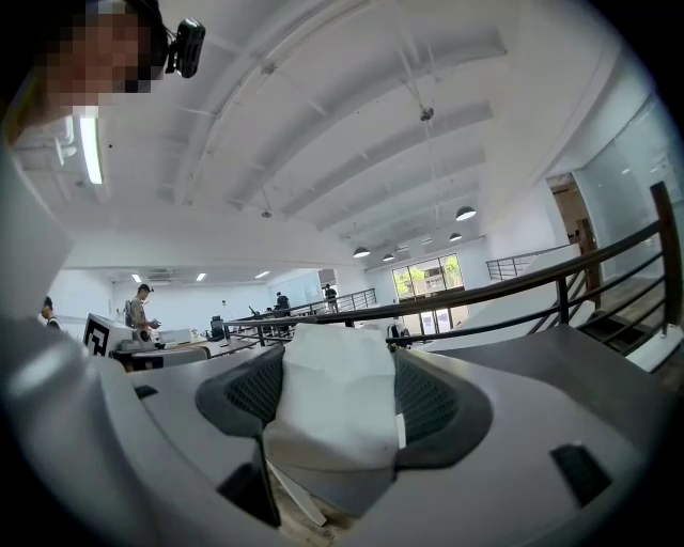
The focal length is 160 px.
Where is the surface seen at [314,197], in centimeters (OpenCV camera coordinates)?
(-79.7, -209.3, 416.7)

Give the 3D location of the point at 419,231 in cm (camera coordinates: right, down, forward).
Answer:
(347.5, -194.8, 696.6)

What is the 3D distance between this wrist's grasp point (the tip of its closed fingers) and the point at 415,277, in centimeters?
775.7

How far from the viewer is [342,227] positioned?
631.1 centimetres

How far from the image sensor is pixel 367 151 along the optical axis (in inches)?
120.64

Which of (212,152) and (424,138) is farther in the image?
(424,138)

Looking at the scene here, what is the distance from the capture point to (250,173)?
279.5cm

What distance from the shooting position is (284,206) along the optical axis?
4.532 meters

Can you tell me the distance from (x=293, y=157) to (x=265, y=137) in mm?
607

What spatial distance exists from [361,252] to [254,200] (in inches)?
136.24

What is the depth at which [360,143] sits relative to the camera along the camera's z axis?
281.7 centimetres

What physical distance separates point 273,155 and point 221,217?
203.8cm

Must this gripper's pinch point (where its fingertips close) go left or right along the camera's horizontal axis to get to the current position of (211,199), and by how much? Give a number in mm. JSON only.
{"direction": "left", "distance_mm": 3077}

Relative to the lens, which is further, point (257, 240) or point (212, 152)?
point (257, 240)

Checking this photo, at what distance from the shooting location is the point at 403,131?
2585mm

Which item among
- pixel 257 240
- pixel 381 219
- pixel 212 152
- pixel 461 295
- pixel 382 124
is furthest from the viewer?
pixel 381 219

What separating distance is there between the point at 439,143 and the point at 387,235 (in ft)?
14.874

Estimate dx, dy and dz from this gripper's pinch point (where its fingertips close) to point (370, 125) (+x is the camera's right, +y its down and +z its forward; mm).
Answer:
(497, -2806, 2276)

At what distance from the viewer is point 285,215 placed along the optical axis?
187.28 inches

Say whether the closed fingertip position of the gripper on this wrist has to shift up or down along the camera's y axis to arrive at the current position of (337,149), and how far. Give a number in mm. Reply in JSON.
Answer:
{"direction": "up", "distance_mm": 2620}

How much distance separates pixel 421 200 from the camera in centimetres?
516.6

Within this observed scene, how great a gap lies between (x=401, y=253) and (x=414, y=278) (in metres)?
1.283

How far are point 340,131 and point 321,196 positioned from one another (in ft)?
5.945

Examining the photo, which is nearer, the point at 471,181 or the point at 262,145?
the point at 262,145

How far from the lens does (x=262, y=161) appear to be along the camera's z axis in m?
2.612

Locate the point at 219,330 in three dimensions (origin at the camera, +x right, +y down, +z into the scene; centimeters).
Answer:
(-451.0, 207.5, 488.6)

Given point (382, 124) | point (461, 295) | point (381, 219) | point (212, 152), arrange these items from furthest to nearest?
point (381, 219)
point (382, 124)
point (212, 152)
point (461, 295)
